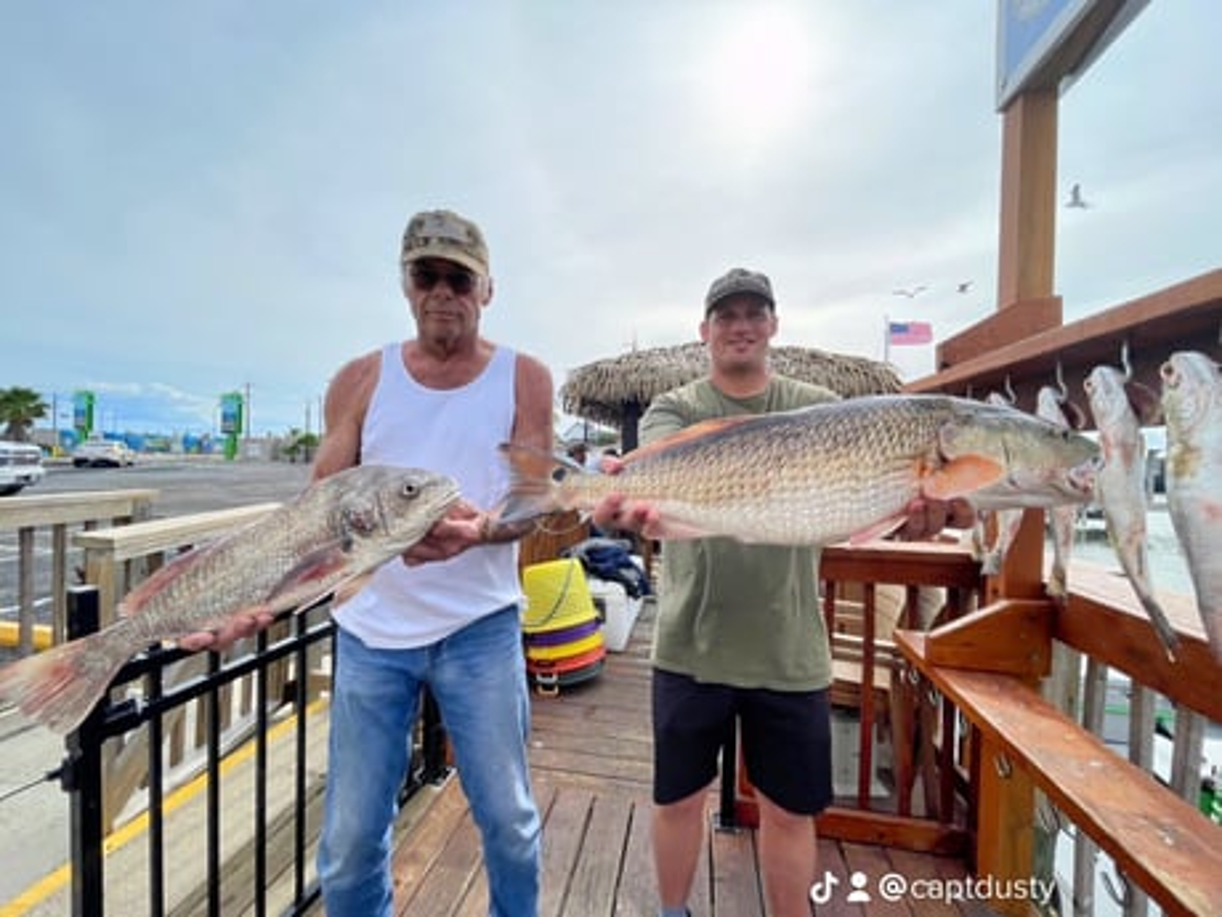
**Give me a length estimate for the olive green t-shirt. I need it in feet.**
2.1 feet

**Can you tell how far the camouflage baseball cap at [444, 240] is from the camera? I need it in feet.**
4.5 feet

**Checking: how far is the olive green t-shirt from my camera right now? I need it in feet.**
4.8 feet

